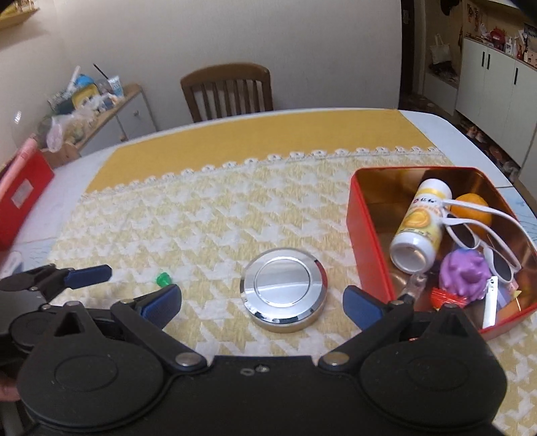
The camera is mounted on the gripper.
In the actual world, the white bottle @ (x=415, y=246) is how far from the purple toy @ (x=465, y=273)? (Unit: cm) 5.2 centimetres
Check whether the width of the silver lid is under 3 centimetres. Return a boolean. false
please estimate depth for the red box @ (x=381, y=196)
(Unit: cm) 26.0 centimetres
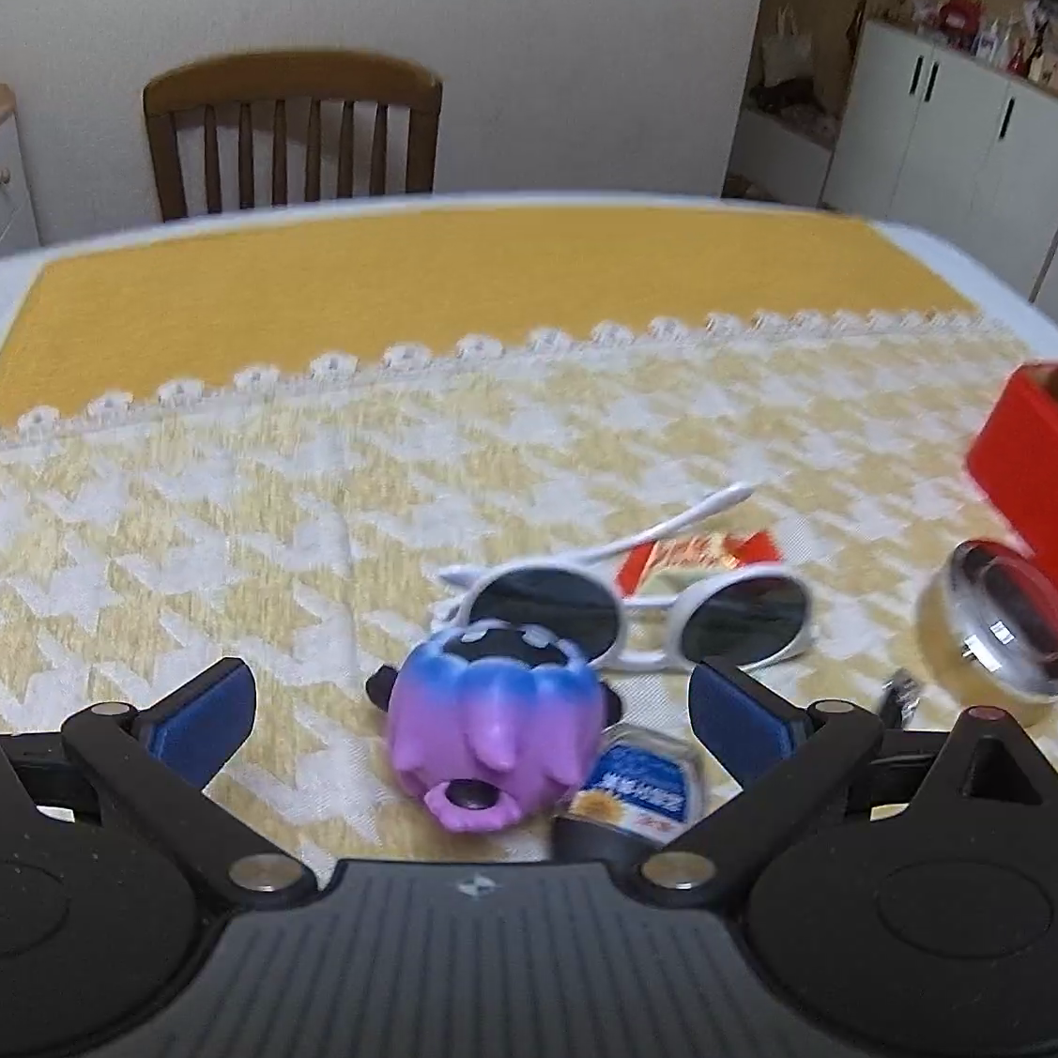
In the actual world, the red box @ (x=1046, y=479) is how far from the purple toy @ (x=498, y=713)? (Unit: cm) 28.1 centimetres
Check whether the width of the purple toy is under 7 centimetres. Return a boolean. true
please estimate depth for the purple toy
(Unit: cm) 14.9 centimetres
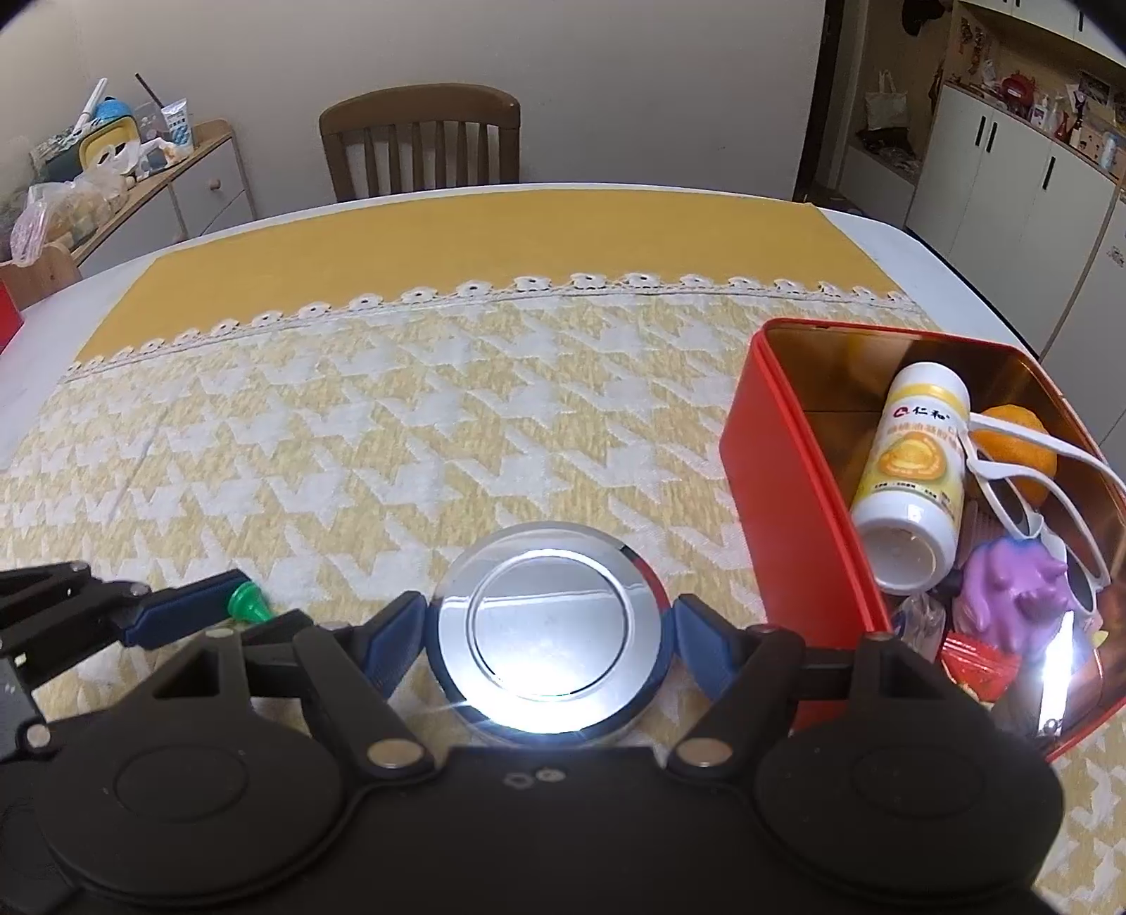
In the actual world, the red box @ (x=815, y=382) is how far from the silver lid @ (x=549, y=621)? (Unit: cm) 16.3 centimetres
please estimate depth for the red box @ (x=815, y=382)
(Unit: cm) 21.1 centimetres
